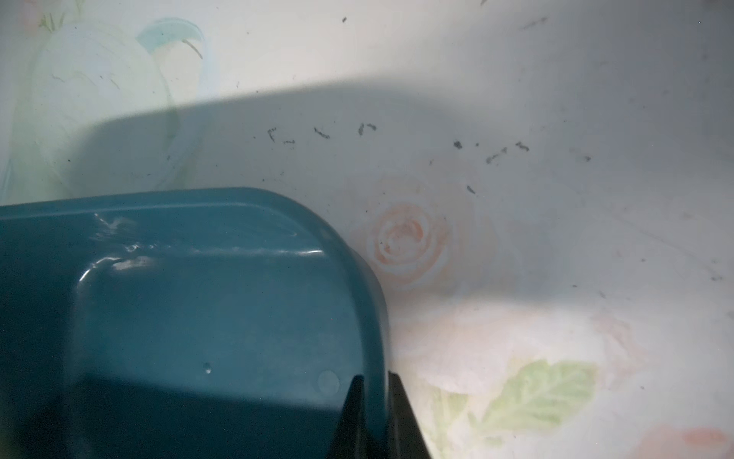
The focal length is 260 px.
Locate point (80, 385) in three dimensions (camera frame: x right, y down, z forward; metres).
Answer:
(-0.182, 0.086, 0.161)

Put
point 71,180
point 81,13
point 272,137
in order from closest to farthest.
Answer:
1. point 272,137
2. point 81,13
3. point 71,180

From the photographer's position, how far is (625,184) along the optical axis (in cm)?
10.3

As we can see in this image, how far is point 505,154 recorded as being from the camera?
0.375 ft

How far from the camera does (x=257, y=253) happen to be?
14.3 cm

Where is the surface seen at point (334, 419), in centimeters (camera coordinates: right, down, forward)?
(-1.8, 8.6, 13.1)

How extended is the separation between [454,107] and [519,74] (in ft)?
0.091

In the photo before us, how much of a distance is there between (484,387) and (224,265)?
0.495ft

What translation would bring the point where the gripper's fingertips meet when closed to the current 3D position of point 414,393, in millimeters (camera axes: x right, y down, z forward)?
(23, 27, 43)

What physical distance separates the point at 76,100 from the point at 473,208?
0.289 meters

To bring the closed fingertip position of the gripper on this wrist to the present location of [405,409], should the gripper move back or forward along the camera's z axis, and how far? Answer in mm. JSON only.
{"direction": "back", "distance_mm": 23}

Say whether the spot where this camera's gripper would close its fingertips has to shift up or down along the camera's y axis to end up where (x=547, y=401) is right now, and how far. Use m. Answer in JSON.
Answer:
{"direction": "down", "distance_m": 0.020}

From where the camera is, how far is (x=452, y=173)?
0.399 ft

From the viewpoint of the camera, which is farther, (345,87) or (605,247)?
(345,87)

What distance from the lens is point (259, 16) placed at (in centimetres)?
14.2

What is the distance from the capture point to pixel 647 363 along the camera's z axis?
0.107 metres

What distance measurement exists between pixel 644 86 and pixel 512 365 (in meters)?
0.119

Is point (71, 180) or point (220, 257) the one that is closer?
point (220, 257)

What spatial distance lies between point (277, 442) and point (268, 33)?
20.6cm

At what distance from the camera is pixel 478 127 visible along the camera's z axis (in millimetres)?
116

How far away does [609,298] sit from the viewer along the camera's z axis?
10.9 centimetres

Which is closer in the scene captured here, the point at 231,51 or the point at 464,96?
the point at 464,96

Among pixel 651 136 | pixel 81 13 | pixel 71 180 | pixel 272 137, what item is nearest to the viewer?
pixel 651 136

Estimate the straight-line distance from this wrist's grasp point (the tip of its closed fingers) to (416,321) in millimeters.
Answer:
46

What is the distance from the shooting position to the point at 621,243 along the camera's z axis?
0.346 ft

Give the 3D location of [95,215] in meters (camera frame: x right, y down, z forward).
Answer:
(-0.137, -0.010, 0.129)

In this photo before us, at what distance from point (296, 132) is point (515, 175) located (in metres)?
0.112
